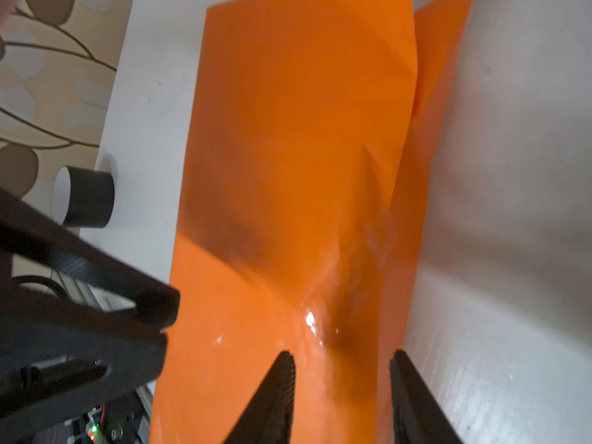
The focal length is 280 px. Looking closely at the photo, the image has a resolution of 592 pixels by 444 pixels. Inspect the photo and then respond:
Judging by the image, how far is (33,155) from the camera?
22.04 inches

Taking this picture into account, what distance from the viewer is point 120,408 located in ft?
1.252

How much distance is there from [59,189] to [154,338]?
1.609 feet

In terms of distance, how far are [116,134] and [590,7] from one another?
57.1 cm

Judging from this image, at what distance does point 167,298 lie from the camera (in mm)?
132

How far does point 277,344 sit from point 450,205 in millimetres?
115

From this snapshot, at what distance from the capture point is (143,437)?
36.1cm

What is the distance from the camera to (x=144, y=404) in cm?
36.4

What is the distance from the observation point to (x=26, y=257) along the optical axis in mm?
128

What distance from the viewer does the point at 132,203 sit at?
42.4 cm

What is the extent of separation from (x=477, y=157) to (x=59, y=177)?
1.867 ft

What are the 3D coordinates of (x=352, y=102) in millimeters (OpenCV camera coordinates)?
(24, -47, 115)

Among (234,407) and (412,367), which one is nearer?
(412,367)

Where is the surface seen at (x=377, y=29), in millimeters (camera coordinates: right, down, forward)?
(34, -75, 110)

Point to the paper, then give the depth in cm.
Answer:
(299, 136), 12.7 cm

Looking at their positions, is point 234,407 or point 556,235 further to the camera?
point 234,407

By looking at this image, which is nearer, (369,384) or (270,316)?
(369,384)

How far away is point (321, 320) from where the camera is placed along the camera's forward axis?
4.61 inches
